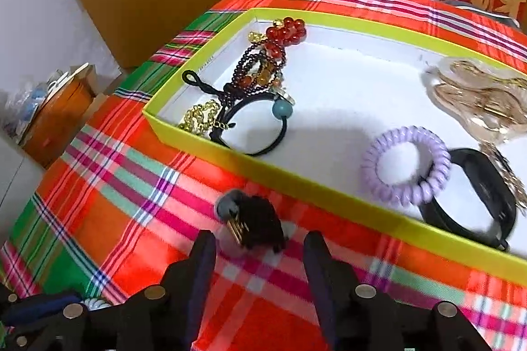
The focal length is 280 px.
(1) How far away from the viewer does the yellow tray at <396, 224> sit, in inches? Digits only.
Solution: 4.5
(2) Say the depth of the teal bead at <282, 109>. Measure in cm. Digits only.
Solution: 17.6
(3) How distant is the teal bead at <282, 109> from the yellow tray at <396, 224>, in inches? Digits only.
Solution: 3.9
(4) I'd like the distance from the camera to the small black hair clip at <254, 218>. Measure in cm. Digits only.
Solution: 13.8
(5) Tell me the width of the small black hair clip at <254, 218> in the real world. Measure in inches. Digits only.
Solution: 1.0
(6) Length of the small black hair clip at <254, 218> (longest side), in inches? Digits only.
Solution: 1.7
